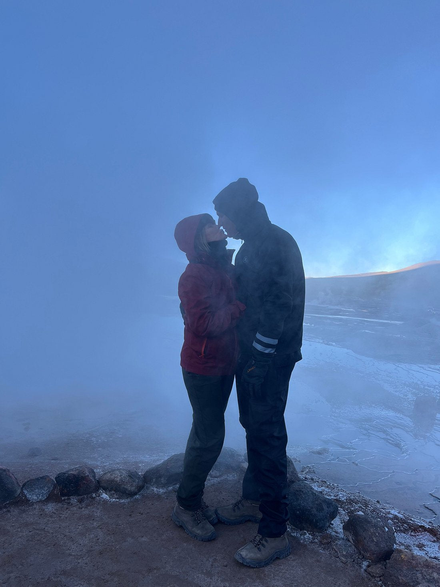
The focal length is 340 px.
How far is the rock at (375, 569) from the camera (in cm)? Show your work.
Edges: (365, 569), (385, 569)
Actual size ~ 9.5 cm
Size in the image = 385 - 365 = 20 px
Distance = focal length * actual size / size in the image = 340 * 9.5 / 20 = 161.5 cm
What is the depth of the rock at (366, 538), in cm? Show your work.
Edges: (344, 534), (394, 534)
Actual size ~ 25.8 cm
Size in the image = 394 - 344 = 50 px
Distance = focal length * actual size / size in the image = 340 * 25.8 / 50 = 175.4 cm
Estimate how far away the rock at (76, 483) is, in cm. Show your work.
Edges: (58, 489), (95, 476)
Actual size ~ 25.5 cm
Size in the image = sqrt((95 - 58)**2 + (489 - 476)**2) = 39 px
Distance = focal length * actual size / size in the image = 340 * 25.5 / 39 = 222.3 cm
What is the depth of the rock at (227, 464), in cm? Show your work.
Edges: (211, 469), (244, 469)
Actual size ~ 26.2 cm
Size in the image = 244 - 211 = 33 px
Distance = focal length * actual size / size in the image = 340 * 26.2 / 33 = 269.9 cm
